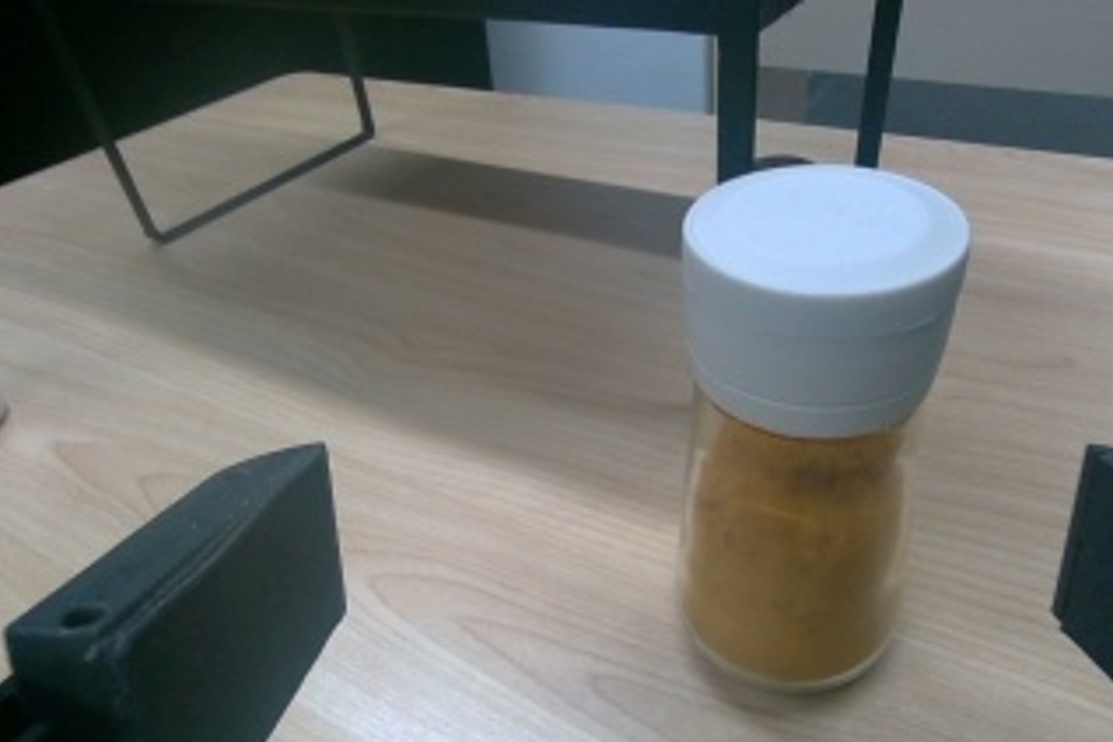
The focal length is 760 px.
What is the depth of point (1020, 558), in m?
0.306
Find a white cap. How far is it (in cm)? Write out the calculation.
Pixel: (824, 246)
Edge pixels: (687, 301), (953, 301)
Apparent size = 953 - 687 = 266 px
Real size ≈ 6.1 cm
Distance from the camera = focal length * real size / apparent size = 760 * 6.1 / 266 = 17.4 cm
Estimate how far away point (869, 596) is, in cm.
24.1
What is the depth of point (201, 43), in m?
1.128
